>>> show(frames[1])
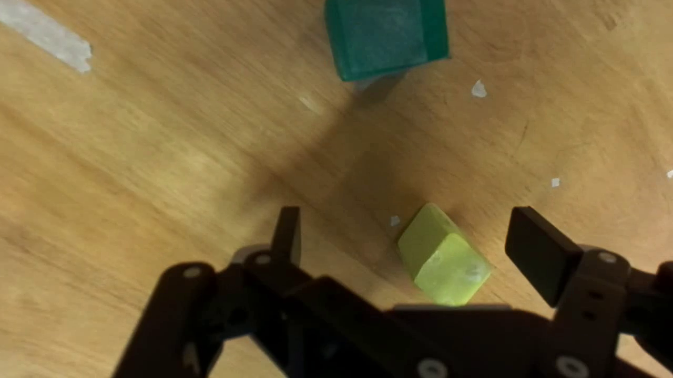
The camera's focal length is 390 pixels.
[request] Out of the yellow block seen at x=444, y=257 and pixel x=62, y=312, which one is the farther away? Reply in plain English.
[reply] Of the yellow block seen at x=444, y=257 and pixel x=62, y=312, the one with the larger depth is pixel x=62, y=312.
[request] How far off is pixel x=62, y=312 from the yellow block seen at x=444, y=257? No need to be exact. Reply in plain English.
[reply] In the real scene, the yellow block seen at x=444, y=257 and pixel x=62, y=312 are separated by 18 cm, point to point.
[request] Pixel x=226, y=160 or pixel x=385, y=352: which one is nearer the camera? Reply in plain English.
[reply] Looking at pixel x=226, y=160 and pixel x=385, y=352, what sits nearer the lens is pixel x=385, y=352.
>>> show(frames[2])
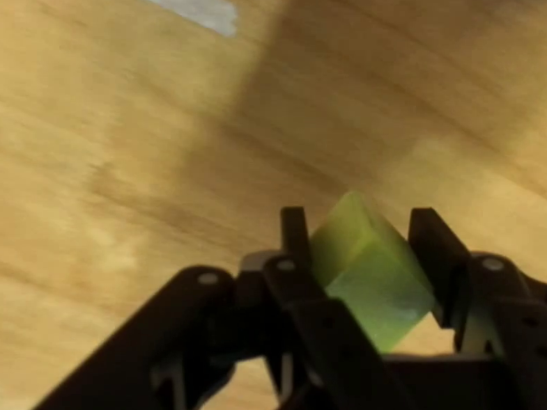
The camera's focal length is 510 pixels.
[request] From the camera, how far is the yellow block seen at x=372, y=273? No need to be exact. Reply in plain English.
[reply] The yellow block seen at x=372, y=273 is at a depth of 14 cm.
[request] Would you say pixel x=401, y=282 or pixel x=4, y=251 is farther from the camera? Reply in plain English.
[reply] Of pixel x=401, y=282 and pixel x=4, y=251, the one sitting further away is pixel x=4, y=251.
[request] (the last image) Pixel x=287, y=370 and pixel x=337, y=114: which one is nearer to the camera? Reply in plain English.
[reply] From the camera's viewpoint, the closer of pixel x=287, y=370 and pixel x=337, y=114 is pixel x=287, y=370.
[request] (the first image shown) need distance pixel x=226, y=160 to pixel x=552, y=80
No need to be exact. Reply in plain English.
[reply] The 3D distance between pixel x=226, y=160 and pixel x=552, y=80 comes to 15 cm.
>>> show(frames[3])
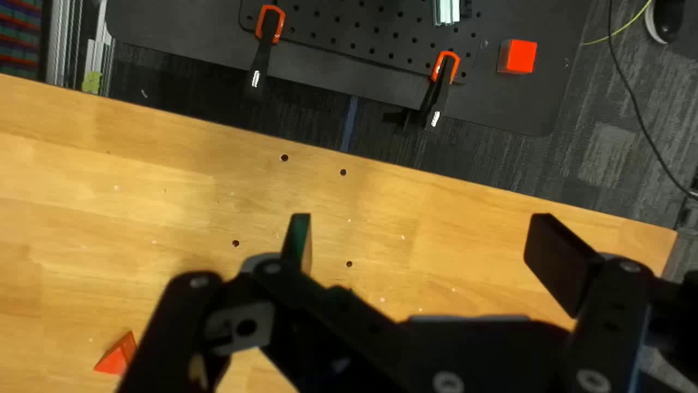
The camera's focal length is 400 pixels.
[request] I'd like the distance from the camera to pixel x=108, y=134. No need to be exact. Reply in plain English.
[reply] The z-distance from the camera to pixel x=108, y=134 is 51 cm.
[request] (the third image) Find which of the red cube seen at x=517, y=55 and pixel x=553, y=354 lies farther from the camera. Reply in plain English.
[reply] When the red cube seen at x=517, y=55 and pixel x=553, y=354 are compared by camera distance, the farther is the red cube seen at x=517, y=55.
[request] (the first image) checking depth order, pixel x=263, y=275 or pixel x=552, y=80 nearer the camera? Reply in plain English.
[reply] Between pixel x=263, y=275 and pixel x=552, y=80, the one closer to the camera is pixel x=263, y=275.
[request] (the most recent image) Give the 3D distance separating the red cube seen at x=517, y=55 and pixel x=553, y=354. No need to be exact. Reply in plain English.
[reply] Going straight from the red cube seen at x=517, y=55 to pixel x=553, y=354 covers 55 cm.
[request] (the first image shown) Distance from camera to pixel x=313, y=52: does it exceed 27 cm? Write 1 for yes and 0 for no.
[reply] 0
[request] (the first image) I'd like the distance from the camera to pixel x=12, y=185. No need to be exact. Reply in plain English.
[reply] Pixel x=12, y=185 sits 17 cm from the camera.
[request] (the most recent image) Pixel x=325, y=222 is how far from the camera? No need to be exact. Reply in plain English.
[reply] Looking through the camera, pixel x=325, y=222 is about 56 cm away.
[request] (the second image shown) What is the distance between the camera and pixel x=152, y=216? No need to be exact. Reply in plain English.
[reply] The image puts pixel x=152, y=216 at a depth of 24 cm.
